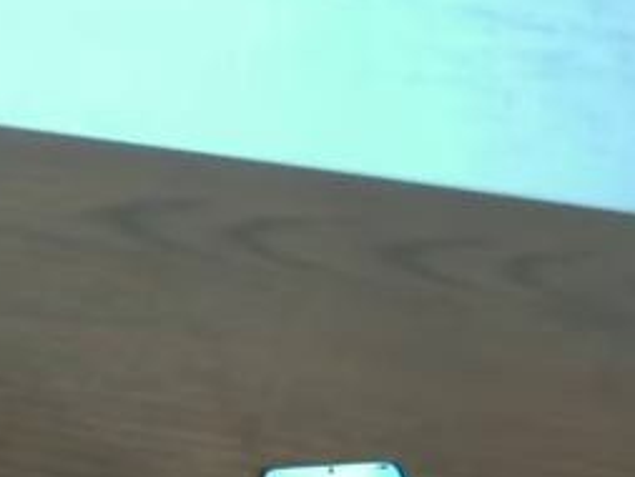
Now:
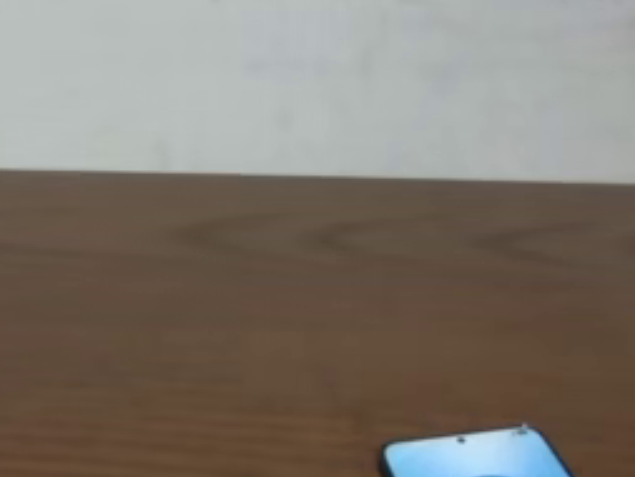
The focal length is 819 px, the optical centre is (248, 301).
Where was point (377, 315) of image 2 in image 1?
[281, 326]
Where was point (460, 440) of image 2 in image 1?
[330, 470]
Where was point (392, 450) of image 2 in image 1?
[271, 476]
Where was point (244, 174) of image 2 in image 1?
[177, 147]
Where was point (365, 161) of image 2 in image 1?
[293, 149]
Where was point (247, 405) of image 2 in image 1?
[152, 415]
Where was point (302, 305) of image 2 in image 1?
[214, 309]
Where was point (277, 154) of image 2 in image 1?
[210, 132]
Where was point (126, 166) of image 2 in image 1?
[62, 127]
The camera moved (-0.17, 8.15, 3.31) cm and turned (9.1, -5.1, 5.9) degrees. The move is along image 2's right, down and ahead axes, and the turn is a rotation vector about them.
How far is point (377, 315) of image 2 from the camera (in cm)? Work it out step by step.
Match in image 1: (281, 326)
Lens distortion: small
Corrected for the turn = (281, 326) rotated by (-9.1, 5.1, -5.9) degrees = (365, 451)
Disparity in y = 451 − 315 = 136 px
Pixels from centre = 451 − 301 = 150 px
Depth = (focal length × move down − pixels from centre × move ahead) / disparity = (819 × 8.15 − 150 × 3.31) / 136 = (6674.85 − 496.5) / 136 = 6178.35 / 136 = 45.4 cm
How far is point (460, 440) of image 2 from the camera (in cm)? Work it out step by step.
Match in image 1: (330, 470)
Lens distortion: small
Corrected for the turn = (330, 470) rotated by (-9.1, 5.1, -5.9) degrees = (435, 601)
Disparity in y = 601 − 440 = 161 px
Pixels from centre = 601 − 301 = 300 px
Depth = (focal length × move down − pixels from centre × move ahead) / disparity = (819 × 8.15 − 300 × 3.31) / 161 = (6674.85 − 993) / 161 = 5681.85 / 161 = 35.3 cm
